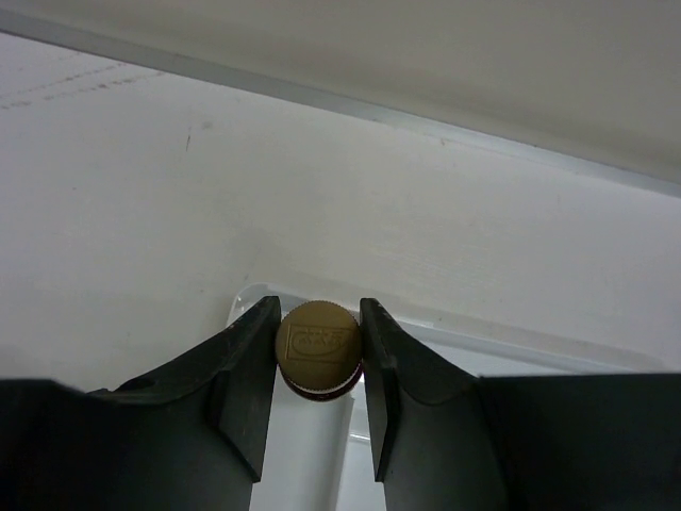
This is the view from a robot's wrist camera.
Question: Say the depth of the spot at pixel column 316, row 349. [cm] Leave out the unit.
Answer: 13.1

Question: Is the spot at column 522, row 141 more than 20 centimetres from where the picture was taken? Yes or no?
Answer: yes

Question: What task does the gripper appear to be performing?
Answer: The gripper appears to be holding a round, brown-topped object above a pale tray or container.

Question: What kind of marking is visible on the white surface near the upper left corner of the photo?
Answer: Faint dark scuff lines

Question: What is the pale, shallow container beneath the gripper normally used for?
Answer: Holding or organizing items

Question: What depth would a depth sensor at the camera report for the spot at column 271, row 272 in cm? Leave out the unit.
Answer: 32.9

Question: Estimate the distance between the camera and the spot at column 395, row 490. [cm] Leave out the unit.
Answer: 7.5

